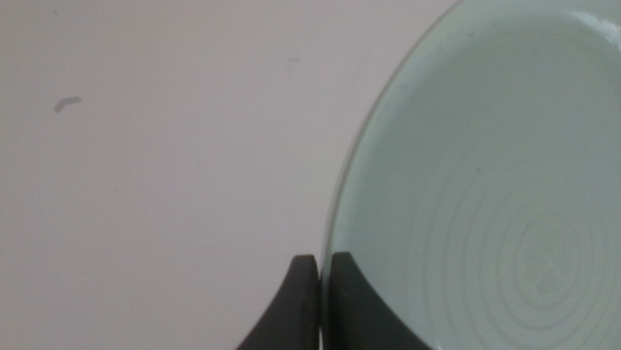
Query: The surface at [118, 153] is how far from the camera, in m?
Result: approximately 0.298 m
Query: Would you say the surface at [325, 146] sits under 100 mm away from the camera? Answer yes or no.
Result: no
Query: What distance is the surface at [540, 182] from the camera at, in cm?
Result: approximately 15.2 cm
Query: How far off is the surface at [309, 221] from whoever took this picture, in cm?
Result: approximately 32.7 cm
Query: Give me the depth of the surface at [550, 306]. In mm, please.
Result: approximately 157 mm
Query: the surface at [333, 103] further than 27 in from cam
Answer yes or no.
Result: no
